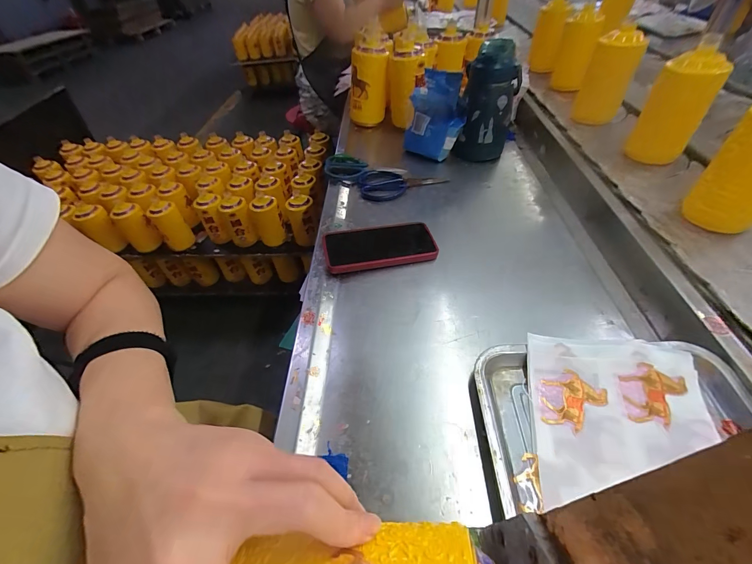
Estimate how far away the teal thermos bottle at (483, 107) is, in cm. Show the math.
Edges: (501, 37), (477, 162)
Real size parallel to the image plane: about 25.9 cm
Size in the image = sqrt((501 - 477)^2 + (162 - 37)^2) = 127 px
Focal length: about 330 px
Distance = focal length * real size / size in the image = 330 * 25.9 / 127 = 67.3 cm
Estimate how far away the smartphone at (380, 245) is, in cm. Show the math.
Edges: (324, 255), (434, 239)
Real size parallel to the image plane: about 17.2 cm
Size in the image = sqrt((434 - 324)^2 + (255 - 239)^2) = 111 px
Distance = focal length * real size / size in the image = 330 * 17.2 / 111 = 51.1 cm
